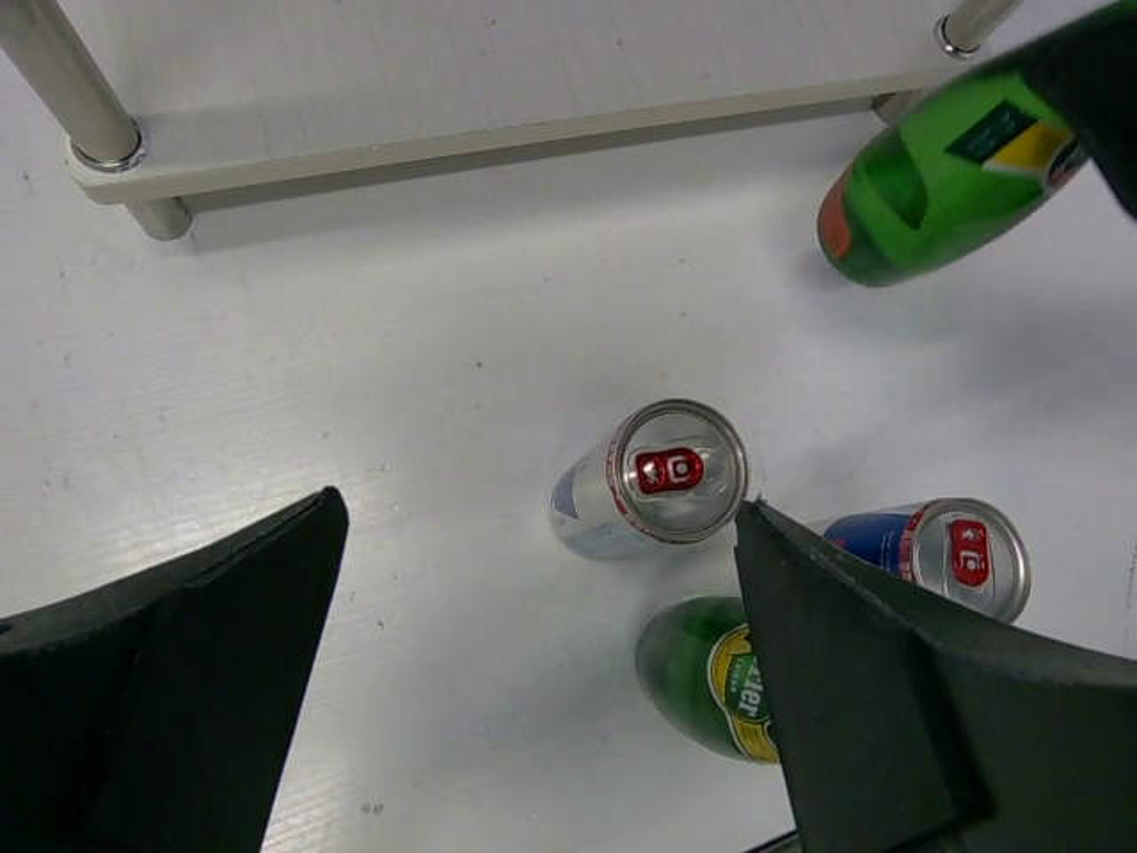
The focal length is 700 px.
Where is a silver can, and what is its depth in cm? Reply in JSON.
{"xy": [667, 471], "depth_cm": 24.6}
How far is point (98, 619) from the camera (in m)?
0.08
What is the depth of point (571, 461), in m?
0.38
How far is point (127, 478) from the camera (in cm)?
33.2
